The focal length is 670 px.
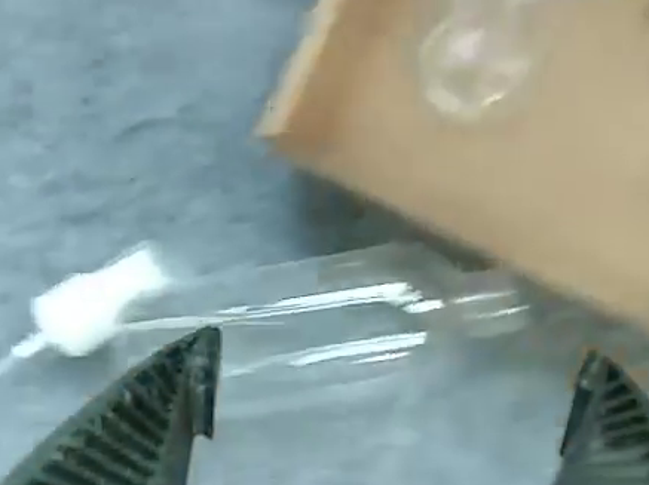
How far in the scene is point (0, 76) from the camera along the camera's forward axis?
24.3 centimetres

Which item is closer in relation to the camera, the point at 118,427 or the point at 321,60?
the point at 118,427

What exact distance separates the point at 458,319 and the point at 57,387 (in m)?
0.137

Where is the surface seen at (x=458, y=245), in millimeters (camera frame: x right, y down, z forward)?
(41, 1, 210)

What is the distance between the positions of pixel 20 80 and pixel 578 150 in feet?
0.640

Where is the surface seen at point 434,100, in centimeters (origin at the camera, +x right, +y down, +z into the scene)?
(3.5, -4.6, 21.5)

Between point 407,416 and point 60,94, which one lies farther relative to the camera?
point 60,94

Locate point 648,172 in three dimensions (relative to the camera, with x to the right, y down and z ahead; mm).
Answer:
(95, -21, 203)

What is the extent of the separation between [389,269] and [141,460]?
0.435ft

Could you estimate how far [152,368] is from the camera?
0.350 feet

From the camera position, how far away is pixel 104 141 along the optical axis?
23.4 centimetres

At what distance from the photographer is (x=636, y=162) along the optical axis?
204 mm

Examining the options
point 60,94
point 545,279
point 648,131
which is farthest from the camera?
point 60,94

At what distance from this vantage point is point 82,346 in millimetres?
214

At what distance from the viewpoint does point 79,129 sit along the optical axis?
0.774 ft

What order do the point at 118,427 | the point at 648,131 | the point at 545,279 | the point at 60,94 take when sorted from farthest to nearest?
the point at 60,94, the point at 648,131, the point at 545,279, the point at 118,427

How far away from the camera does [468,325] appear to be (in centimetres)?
20.8

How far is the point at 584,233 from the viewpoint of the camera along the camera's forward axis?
0.204 metres

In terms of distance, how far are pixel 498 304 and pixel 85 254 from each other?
0.456 feet

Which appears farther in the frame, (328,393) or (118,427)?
(328,393)

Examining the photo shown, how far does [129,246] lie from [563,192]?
0.142 m

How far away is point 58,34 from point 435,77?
0.138 m

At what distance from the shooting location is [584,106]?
8.17 inches
